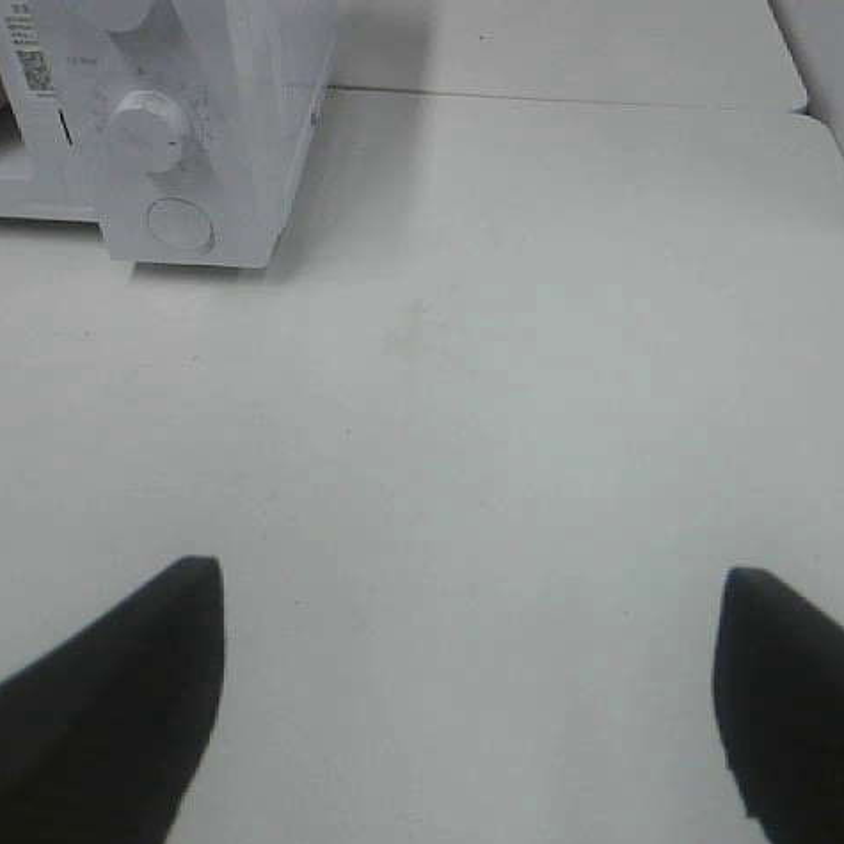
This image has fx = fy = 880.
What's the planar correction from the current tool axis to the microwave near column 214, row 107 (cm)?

left by 12.6 centimeters; up by 4.6 centimeters

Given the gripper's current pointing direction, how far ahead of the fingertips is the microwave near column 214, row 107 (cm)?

37.3 centimeters

